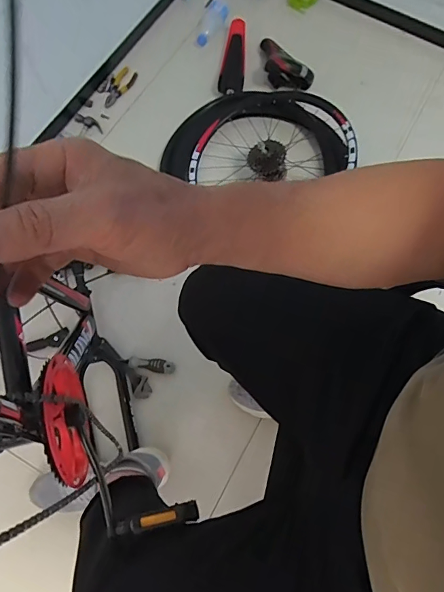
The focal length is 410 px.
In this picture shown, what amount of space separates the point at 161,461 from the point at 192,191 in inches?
30.76

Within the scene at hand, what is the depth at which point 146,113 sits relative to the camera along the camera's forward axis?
50.79 inches

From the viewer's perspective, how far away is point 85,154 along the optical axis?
225 mm

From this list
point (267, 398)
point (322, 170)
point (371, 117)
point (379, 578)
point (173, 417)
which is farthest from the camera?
point (371, 117)

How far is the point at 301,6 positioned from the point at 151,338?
47.45 inches

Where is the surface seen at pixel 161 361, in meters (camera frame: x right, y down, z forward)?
(-0.146, 0.159, 1.005)

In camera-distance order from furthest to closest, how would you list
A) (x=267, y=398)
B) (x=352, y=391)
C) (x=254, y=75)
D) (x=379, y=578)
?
(x=254, y=75) → (x=267, y=398) → (x=352, y=391) → (x=379, y=578)

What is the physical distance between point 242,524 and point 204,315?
0.838 feet

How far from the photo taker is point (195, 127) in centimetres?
123.9

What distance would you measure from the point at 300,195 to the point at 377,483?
0.912ft

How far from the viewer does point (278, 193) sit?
0.27m

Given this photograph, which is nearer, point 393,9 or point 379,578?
point 379,578

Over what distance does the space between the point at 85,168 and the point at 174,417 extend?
87.4 cm

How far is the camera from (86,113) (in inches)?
48.07

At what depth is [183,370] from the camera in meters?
1.04

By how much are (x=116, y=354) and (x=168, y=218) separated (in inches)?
33.82

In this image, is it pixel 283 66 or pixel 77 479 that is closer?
pixel 77 479

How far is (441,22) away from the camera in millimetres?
1228

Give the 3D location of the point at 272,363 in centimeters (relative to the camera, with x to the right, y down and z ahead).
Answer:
(6.1, 8.1, 49.7)

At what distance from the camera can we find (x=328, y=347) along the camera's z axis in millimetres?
460

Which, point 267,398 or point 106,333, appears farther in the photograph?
point 106,333

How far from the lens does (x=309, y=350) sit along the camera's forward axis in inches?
18.49

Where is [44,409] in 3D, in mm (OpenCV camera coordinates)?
(-198, 127, 460)
